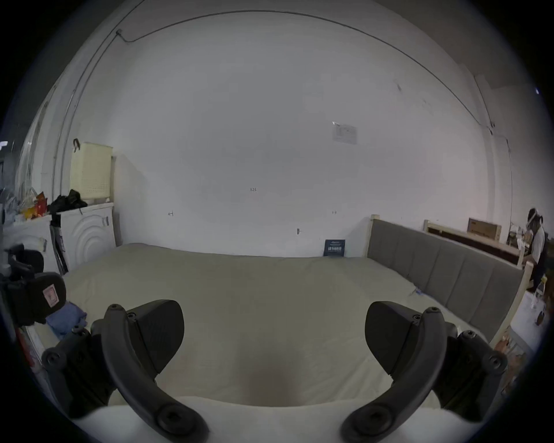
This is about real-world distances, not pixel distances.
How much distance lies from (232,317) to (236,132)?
1.114m

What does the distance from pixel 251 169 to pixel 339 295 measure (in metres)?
0.936

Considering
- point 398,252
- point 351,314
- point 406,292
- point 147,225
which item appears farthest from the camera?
point 147,225

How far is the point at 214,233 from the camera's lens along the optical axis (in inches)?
44.45

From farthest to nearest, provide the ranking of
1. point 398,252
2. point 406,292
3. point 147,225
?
point 147,225, point 398,252, point 406,292

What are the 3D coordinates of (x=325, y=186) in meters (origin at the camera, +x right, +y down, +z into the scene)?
(0.356, -0.257, 1.149)

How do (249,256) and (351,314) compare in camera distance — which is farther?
(249,256)

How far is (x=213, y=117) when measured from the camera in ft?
3.265

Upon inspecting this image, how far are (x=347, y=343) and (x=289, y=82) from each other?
1602 mm

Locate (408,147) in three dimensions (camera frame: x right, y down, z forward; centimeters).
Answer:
(128.0, -72.4, 114.9)

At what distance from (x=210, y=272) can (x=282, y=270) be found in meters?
0.401

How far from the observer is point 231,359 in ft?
1.083

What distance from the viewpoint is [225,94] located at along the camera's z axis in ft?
3.167

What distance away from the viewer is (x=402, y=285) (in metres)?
0.645

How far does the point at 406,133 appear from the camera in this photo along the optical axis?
112.5 centimetres

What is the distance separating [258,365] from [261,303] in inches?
11.25

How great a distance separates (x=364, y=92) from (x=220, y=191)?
1.529 metres

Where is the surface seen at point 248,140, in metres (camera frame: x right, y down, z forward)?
(-0.202, -0.576, 1.050)

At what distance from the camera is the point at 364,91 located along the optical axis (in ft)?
3.382

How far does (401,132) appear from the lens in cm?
112.0

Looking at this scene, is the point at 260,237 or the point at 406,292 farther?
the point at 260,237

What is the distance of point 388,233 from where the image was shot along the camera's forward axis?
0.931 metres

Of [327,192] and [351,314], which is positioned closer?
[351,314]
